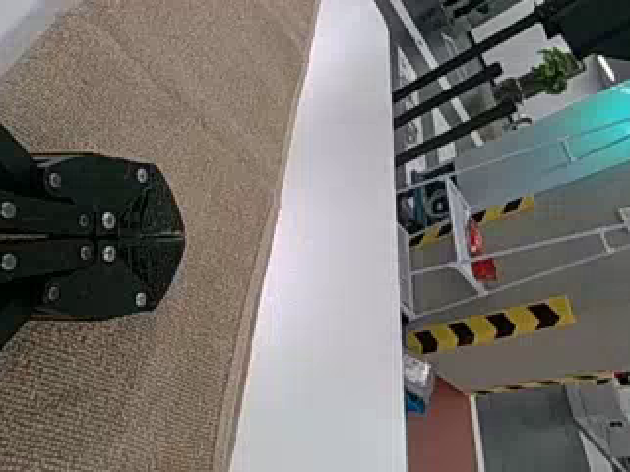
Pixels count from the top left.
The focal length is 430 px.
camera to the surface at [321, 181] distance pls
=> 0.403 metres
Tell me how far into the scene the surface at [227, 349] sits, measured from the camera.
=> 0.239 metres
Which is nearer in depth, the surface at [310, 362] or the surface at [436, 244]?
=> the surface at [310, 362]
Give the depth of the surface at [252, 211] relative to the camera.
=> 0.297 metres
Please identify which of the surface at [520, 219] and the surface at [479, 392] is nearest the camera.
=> the surface at [520, 219]
